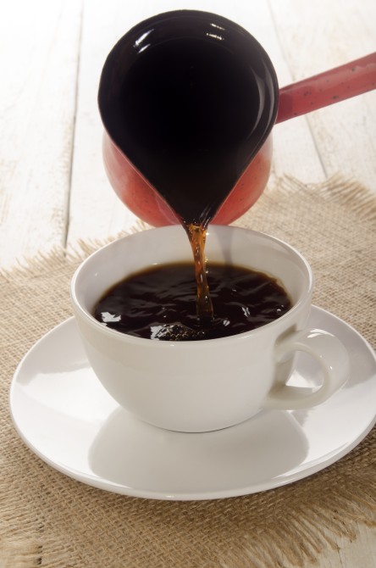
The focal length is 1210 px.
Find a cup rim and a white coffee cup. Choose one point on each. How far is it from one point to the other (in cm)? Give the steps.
Cup rim: at (185, 343), depth: about 44.9 cm
White coffee cup: at (206, 363), depth: about 45.4 cm
Difference in the image plane: about 1.1 cm
Depth difference = 45.4 - 44.9 = 0.5 cm
Total distance = sqrt(difference in the image plane^2 + depth difference^2) = sqrt(1.1^2 + 0.5^2) = 1.2 cm
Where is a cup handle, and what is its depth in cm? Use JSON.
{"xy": [325, 360], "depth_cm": 46.3}
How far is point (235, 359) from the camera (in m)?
0.456
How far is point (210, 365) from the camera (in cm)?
45.5
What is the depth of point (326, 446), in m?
0.465
